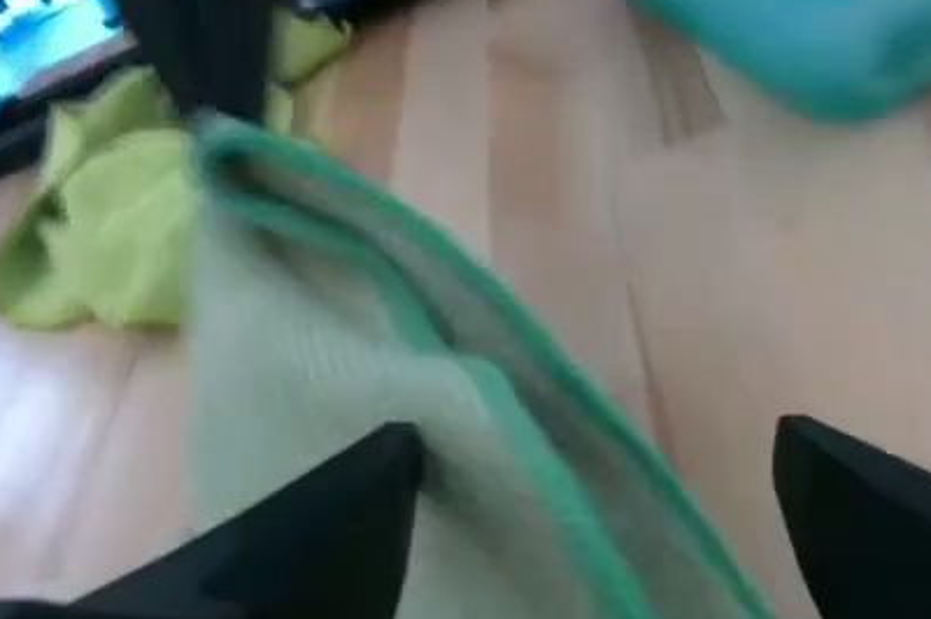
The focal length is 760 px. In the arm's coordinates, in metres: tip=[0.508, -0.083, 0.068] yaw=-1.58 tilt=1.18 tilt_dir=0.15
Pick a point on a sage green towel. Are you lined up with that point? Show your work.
Sage green towel: at (320, 336)
Where the gripper would land if it went straight down: (680, 611)
Gap right in the picture: about -0.042 m
Gap up in the picture: about 0.025 m
Picture right, in the arm's axes = (cos(yaw), sin(yaw)) = (cos(-1.58), sin(-1.58)) = (-0.009, -1.000)
Picture up, in the arm's axes = (-sin(yaw), cos(yaw)) = (1.000, -0.009)
Move = gap right * picture right + gap up * picture up = -0.042 * (-0.009, -1.000) + 0.025 * (1.000, -0.009) = (0.025, 0.042) m
Goal = tip + move = (0.508, -0.083) + (0.025, 0.042) = (0.533, -0.041) m
Length of the move = sqrt(0.025^2 + 0.042^2) = 0.049 m
Lined up (within 0.02 m)? 0.049 >= 0.02, so no
